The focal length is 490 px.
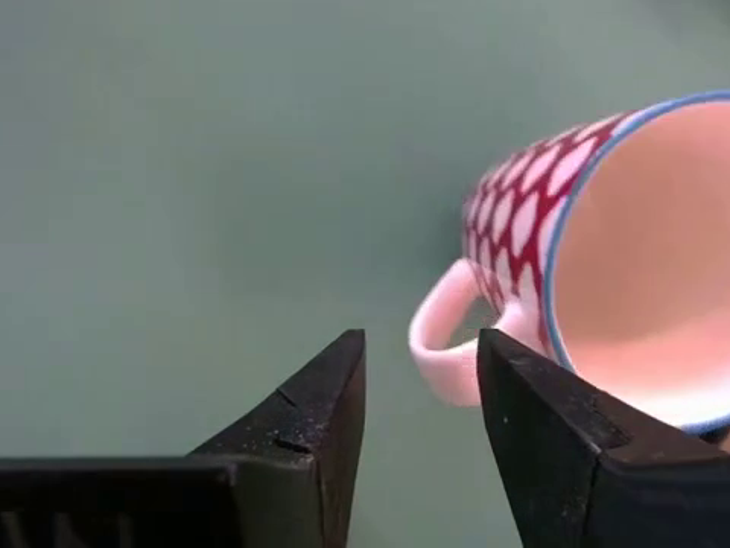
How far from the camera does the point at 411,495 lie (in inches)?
9.39

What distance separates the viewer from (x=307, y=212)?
0.695 feet

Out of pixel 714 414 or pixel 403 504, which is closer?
pixel 714 414

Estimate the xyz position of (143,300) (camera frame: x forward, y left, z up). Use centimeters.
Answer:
(21.1, 9.2, -1.1)

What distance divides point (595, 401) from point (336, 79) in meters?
0.173

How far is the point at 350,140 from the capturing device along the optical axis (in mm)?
209

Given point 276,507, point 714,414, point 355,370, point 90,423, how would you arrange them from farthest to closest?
point 90,423, point 714,414, point 355,370, point 276,507

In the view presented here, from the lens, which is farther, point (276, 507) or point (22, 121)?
point (22, 121)

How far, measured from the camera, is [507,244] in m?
0.143

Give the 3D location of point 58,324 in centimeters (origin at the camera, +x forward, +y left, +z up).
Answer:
(20.9, 12.6, -2.1)

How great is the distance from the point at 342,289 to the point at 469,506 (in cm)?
12.7

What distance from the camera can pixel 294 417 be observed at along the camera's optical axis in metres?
0.068

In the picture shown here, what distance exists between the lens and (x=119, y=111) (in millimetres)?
198

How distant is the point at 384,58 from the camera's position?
20.5 cm

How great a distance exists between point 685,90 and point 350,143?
0.519 feet

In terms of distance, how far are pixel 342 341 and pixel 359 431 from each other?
0.017 m

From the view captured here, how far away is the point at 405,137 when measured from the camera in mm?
211
